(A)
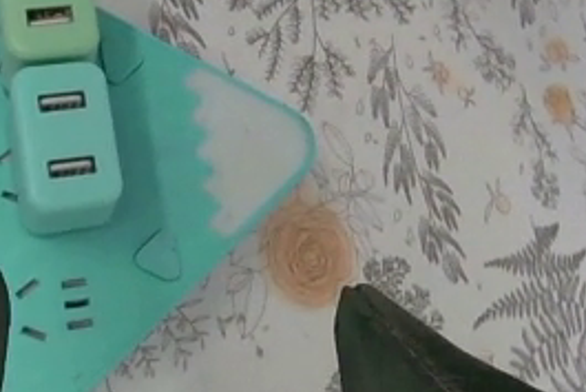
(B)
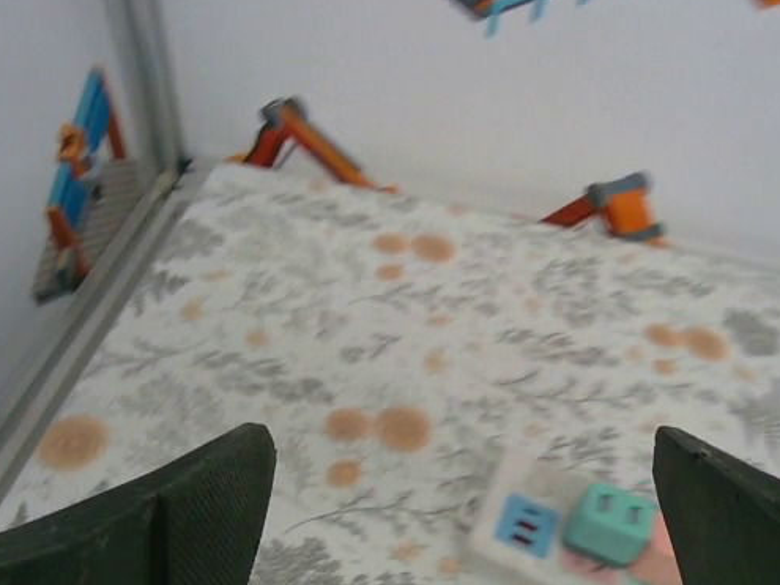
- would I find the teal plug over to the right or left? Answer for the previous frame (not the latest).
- Left
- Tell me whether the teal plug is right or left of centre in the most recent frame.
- Right
